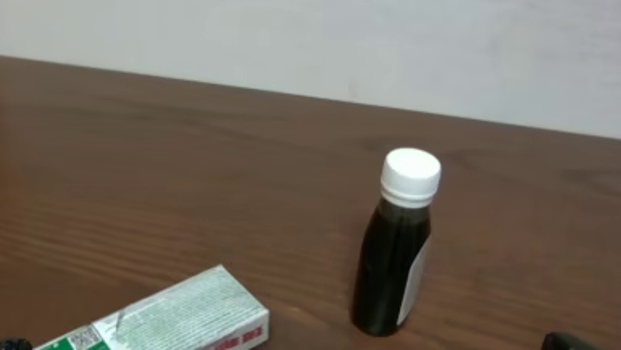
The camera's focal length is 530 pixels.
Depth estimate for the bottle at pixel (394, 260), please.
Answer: About 294 mm.
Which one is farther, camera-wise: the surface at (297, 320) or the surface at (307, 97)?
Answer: The surface at (307, 97).
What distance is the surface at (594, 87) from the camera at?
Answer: About 564 mm.
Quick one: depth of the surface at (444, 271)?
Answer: About 381 mm.
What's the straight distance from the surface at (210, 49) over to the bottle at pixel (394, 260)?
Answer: About 410 mm.
